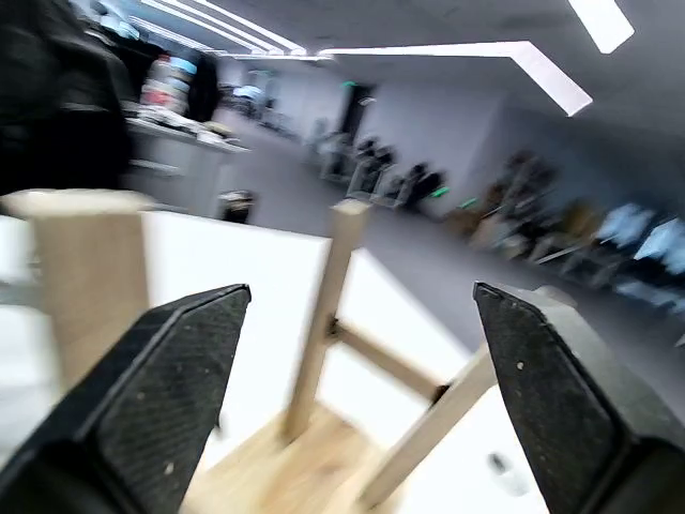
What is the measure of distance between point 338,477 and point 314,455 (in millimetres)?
28

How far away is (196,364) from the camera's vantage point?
73 mm

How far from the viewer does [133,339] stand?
63 mm

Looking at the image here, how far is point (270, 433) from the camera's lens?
1.001ft

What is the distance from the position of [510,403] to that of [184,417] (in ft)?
0.247

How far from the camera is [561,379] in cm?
6.0

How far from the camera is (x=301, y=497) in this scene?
10.23 inches

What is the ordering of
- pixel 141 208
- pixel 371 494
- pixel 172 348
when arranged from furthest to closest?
pixel 371 494 → pixel 141 208 → pixel 172 348

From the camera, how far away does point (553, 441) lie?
0.063 metres

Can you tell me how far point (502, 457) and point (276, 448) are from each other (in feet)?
0.952

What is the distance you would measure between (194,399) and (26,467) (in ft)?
0.103

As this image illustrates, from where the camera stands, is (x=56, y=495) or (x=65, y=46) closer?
(x=56, y=495)

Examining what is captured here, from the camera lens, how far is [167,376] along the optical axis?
0.063 m

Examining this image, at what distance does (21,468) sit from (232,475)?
265 millimetres

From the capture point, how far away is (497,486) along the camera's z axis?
36.5cm

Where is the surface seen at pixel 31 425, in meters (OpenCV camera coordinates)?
(-0.265, 0.126, 0.264)

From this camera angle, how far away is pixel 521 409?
75 millimetres

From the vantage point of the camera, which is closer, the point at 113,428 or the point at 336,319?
the point at 113,428

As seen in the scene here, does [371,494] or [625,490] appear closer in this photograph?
[625,490]

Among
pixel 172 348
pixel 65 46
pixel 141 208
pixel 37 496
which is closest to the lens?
pixel 37 496

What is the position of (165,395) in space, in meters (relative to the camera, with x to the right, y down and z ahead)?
(-0.036, 0.023, 0.062)

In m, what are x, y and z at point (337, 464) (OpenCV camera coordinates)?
(-0.013, 0.172, 0.294)

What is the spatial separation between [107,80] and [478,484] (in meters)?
1.236
